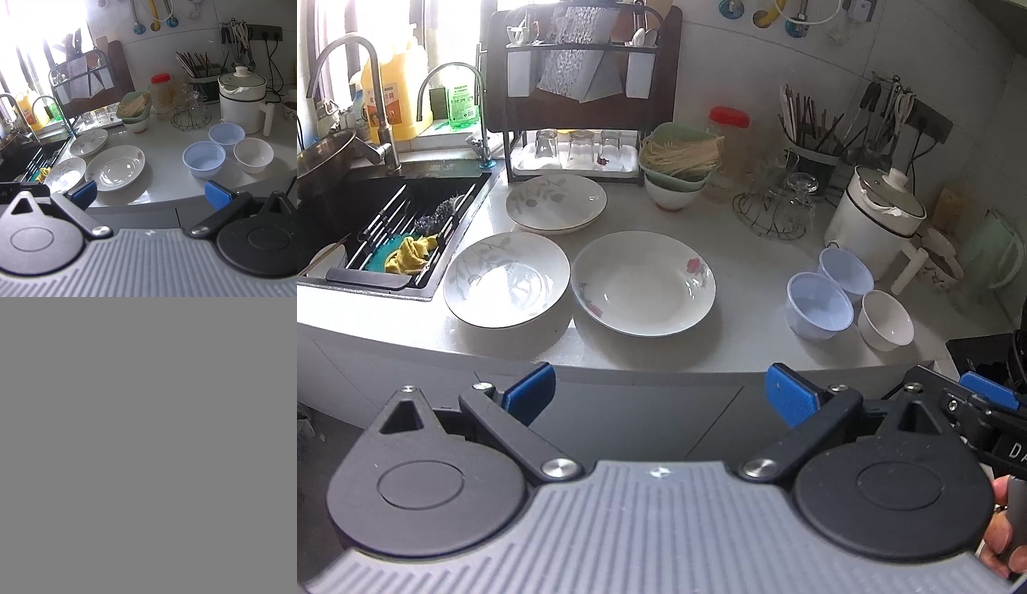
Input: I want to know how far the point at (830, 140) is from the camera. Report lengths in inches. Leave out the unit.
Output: 27.1
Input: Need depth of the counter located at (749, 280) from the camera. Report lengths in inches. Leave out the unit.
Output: 22.2
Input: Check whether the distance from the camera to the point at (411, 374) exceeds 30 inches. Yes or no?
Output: No.
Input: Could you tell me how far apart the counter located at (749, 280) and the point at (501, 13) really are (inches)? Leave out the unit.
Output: 28.9
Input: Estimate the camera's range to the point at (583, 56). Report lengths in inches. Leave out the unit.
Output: 19.9
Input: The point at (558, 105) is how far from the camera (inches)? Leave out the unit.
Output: 23.5
